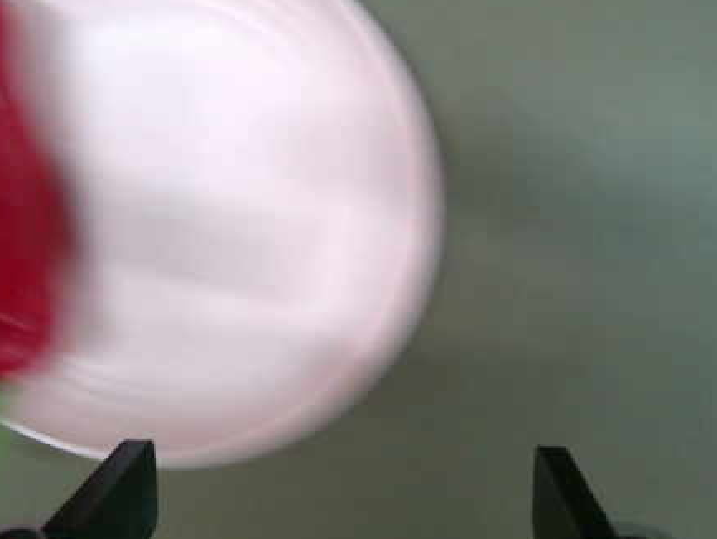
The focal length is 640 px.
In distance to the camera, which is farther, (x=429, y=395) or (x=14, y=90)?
(x=429, y=395)

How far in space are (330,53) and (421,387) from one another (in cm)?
14.1

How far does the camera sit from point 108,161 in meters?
0.238

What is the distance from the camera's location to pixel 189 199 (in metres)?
0.243

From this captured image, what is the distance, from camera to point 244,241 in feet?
0.815

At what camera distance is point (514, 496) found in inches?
11.53

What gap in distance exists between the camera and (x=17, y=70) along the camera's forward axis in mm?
205

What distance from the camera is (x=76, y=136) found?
23.5cm

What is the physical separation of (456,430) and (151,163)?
16.8 centimetres

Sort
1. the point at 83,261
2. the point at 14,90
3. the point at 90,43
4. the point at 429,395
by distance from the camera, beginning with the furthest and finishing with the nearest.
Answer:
the point at 429,395
the point at 83,261
the point at 90,43
the point at 14,90

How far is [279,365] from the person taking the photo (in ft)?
0.854

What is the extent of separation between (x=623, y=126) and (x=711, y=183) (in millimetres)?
45

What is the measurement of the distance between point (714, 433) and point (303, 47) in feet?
0.805

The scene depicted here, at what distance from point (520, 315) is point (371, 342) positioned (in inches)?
2.57

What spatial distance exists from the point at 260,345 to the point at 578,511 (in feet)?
0.530

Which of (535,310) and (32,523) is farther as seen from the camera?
(32,523)

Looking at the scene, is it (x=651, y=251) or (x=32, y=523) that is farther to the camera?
(x=32, y=523)

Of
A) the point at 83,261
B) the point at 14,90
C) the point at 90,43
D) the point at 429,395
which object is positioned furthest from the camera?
the point at 429,395

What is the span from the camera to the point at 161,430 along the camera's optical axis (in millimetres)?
263

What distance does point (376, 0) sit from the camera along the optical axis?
23.1cm

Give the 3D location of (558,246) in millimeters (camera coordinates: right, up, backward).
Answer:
(82, 10, -259)

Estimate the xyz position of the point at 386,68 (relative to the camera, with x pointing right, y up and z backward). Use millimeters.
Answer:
(10, 71, -225)

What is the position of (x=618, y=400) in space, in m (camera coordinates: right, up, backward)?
(0.115, -0.058, -0.281)
